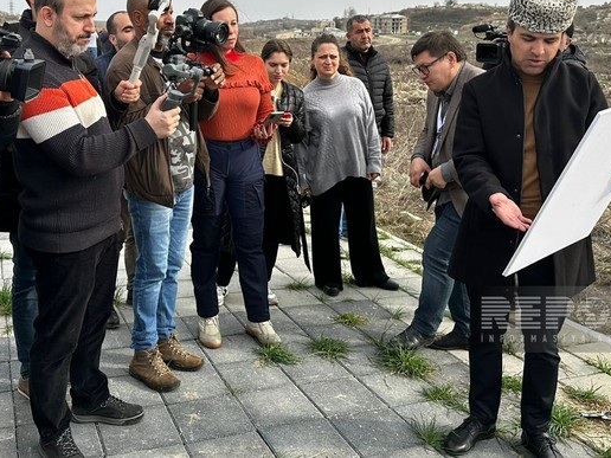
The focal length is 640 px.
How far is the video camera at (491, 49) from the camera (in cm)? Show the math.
Opposite edges: (487, 23), (487, 70)
Physical size ≈ 28.0 cm
Size in the image = 70 − 23 = 47 px
Depth = focal length × physical size / size in the image = 640 × 28.0 / 47 = 381.3 cm
